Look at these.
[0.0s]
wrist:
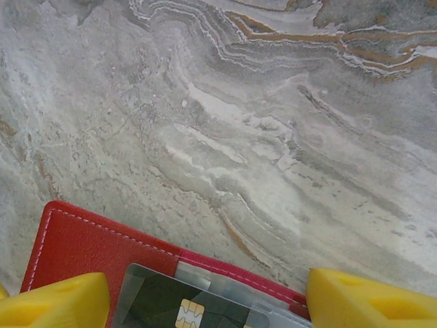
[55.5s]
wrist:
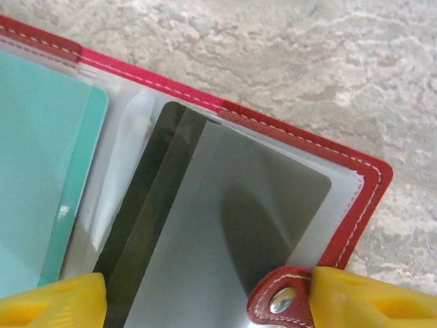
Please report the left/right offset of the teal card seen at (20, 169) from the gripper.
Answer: 2.2 inches left
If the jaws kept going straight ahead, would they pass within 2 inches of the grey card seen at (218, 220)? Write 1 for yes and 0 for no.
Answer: 1
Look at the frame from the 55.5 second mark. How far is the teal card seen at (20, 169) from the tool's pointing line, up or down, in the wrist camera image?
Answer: 1.5 inches up
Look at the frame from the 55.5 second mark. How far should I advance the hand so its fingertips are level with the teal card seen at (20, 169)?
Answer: About 0.3 inches
